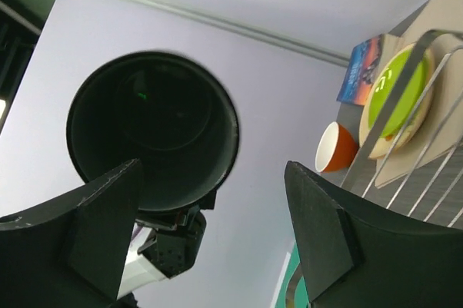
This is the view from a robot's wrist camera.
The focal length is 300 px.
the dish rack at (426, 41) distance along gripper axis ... 18.0 centimeters
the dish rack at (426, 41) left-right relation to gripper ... right
